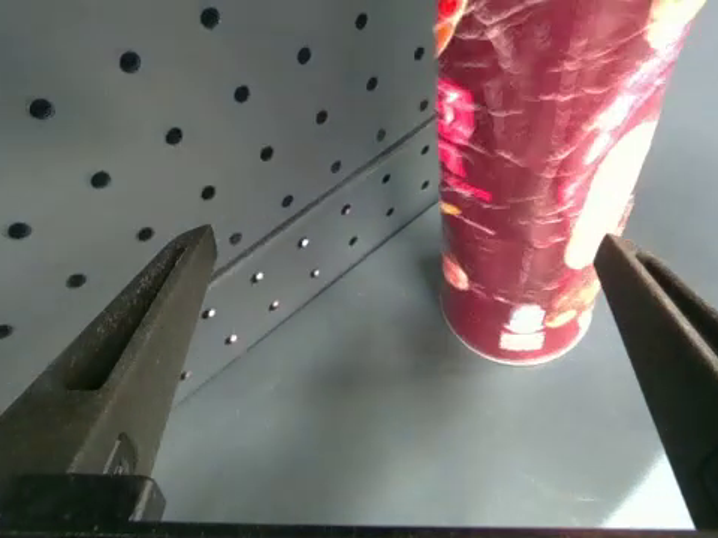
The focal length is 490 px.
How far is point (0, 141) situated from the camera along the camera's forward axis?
0.11 m

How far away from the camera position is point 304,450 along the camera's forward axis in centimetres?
20.4

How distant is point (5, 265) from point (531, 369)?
7.62 inches

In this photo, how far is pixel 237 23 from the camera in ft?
0.45

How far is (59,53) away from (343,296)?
0.15 metres

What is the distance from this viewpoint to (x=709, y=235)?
0.23 m

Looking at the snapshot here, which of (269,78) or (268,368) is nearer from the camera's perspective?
(269,78)

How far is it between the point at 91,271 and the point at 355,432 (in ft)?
0.39

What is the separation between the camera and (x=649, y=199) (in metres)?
0.25

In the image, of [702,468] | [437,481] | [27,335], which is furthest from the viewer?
[437,481]

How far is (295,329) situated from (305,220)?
0.190 ft

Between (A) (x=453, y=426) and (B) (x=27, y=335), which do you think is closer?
(B) (x=27, y=335)

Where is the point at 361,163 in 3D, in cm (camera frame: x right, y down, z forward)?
(0.1, -4.4, 20.5)

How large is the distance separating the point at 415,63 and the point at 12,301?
0.16 metres

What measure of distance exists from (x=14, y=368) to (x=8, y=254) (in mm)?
43

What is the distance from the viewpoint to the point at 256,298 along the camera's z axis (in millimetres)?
211

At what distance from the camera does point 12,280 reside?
0.445 feet

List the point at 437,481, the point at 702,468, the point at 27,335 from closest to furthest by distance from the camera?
the point at 702,468, the point at 27,335, the point at 437,481

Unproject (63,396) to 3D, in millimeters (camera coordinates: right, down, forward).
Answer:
(-47, 20, 77)

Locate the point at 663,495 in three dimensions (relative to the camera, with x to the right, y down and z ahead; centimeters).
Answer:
(11.3, 8.4, 17.7)

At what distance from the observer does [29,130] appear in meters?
0.12

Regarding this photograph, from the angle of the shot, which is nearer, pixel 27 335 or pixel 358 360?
pixel 27 335

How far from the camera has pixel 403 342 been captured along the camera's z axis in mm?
227
